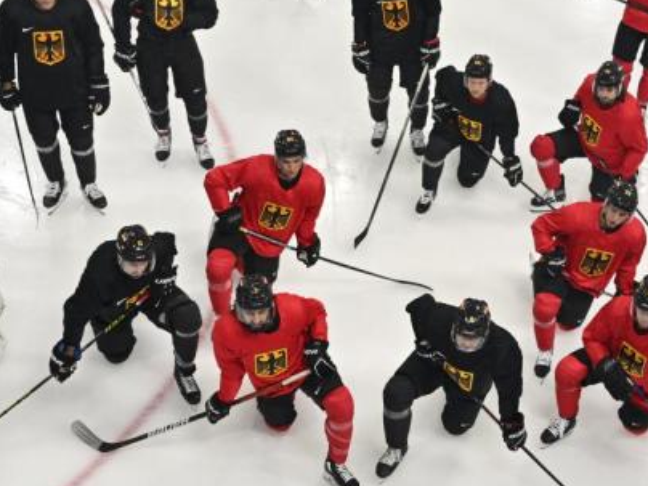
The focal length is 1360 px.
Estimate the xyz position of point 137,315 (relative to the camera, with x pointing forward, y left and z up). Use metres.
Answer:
(5.23, 0.72, -0.28)

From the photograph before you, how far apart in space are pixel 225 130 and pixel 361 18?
95 cm

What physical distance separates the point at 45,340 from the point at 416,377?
1.56 meters

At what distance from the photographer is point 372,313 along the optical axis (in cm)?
569

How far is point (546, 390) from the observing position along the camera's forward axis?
537cm

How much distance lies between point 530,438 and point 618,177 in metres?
1.51

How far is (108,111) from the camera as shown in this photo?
696 centimetres

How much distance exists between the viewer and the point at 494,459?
5.01 meters

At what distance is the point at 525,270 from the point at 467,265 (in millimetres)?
255

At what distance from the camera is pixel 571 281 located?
5.44 metres

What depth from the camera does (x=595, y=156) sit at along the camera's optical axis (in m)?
6.07

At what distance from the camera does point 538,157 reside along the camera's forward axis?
616 cm

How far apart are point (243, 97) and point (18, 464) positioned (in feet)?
9.19

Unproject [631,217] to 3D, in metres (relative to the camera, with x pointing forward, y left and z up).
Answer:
(5.29, -1.20, 0.10)

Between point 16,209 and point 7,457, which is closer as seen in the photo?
point 7,457

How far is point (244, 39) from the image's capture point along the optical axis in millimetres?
7606

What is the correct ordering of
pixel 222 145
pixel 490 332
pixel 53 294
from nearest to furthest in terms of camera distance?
pixel 490 332 → pixel 53 294 → pixel 222 145

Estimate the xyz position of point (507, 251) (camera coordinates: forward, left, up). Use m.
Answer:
(6.11, -0.83, -0.04)

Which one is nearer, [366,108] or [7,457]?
[7,457]

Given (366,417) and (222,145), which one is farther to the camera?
(222,145)

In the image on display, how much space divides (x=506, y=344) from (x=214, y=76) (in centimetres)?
307

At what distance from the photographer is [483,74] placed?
5967mm

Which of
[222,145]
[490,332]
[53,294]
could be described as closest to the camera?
[490,332]
